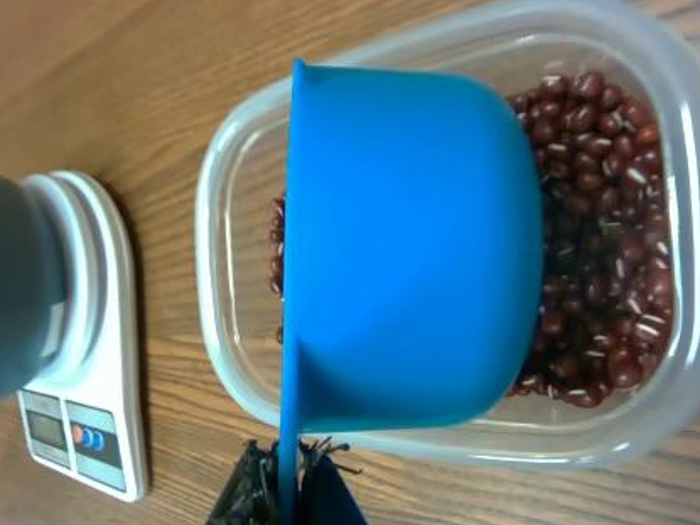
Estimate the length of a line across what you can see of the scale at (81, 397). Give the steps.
True size ≈ 22.1 cm
Edges: (65, 170), (85, 484)
Apparent size = √((85 − 65)² + (484 − 170)²) = 315 px
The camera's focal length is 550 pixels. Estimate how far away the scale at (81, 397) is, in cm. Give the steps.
Depth = focal length × true size ÷ apparent size = 550 × 22.1 ÷ 315 = 38.6 cm
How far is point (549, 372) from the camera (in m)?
0.151
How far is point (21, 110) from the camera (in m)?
0.477
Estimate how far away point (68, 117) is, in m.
0.423
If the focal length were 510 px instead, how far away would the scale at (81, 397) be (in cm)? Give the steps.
Depth = focal length × true size ÷ apparent size = 510 × 22.1 ÷ 315 = 35.8 cm
